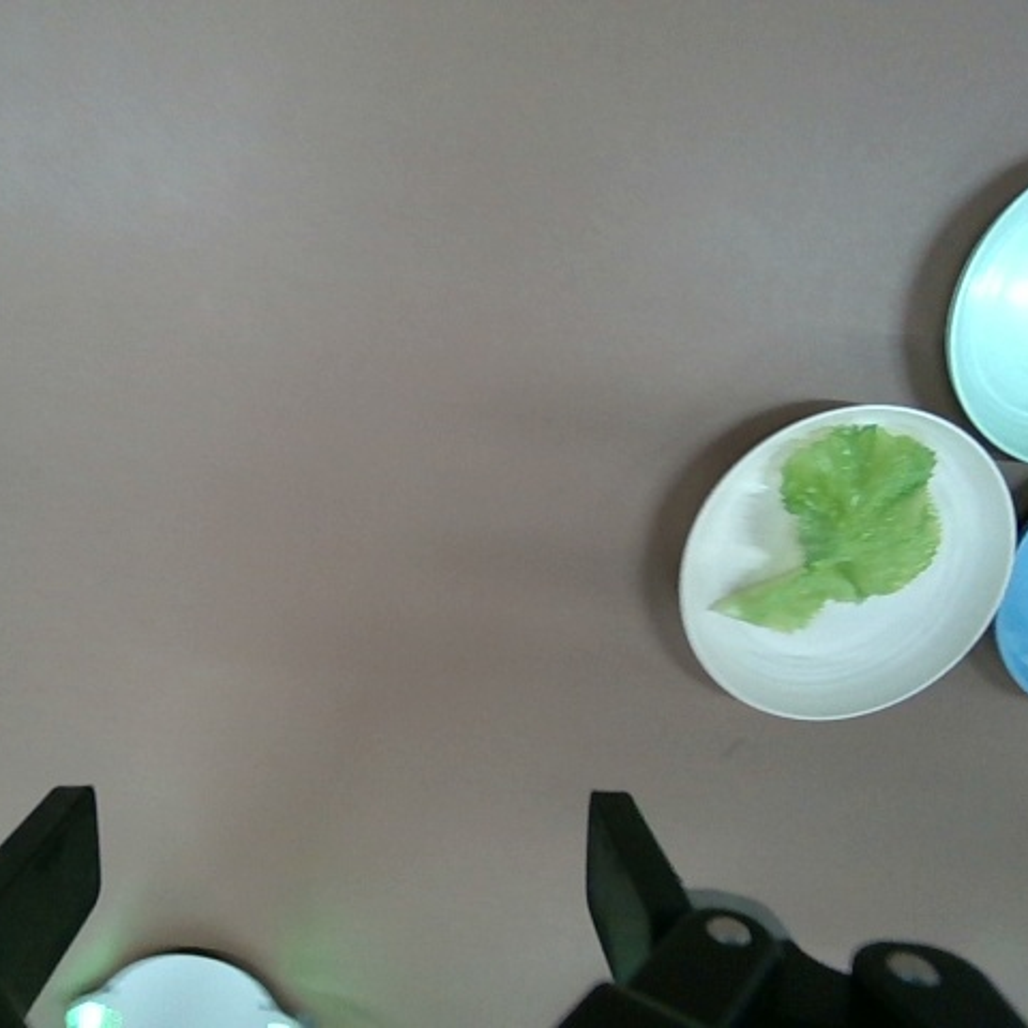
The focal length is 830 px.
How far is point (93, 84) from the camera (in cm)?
48.4
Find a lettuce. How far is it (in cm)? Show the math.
Location: (855, 493)
Edge pixels: (800, 628), (897, 435)
Apparent span = sqrt((897 - 800)**2 + (628 - 435)**2) = 216 px
Actual span ~ 14.4 cm
Distance from the camera = focal length * actual span / apparent span = 830 * 14.4 / 216 = 55.3 cm
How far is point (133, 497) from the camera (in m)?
0.56
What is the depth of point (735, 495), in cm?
55.1
